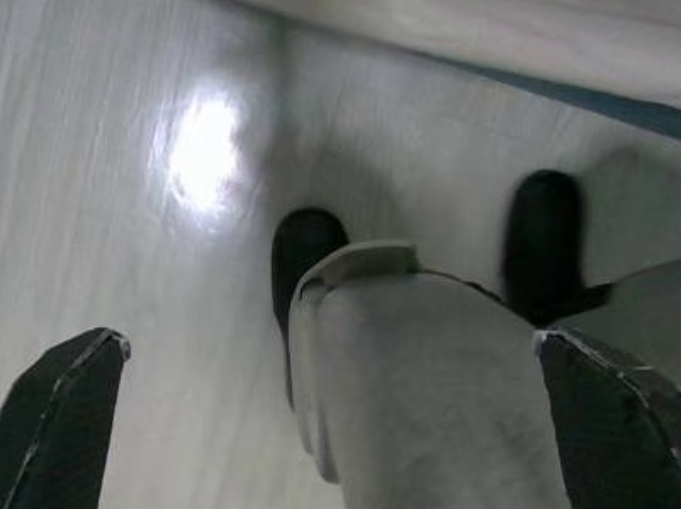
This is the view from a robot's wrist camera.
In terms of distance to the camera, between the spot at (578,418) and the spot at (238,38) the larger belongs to the spot at (238,38).
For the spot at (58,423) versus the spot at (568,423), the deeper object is the spot at (568,423).
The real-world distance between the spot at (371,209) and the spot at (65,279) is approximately 0.271 m.
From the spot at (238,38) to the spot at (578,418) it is 0.518 m.
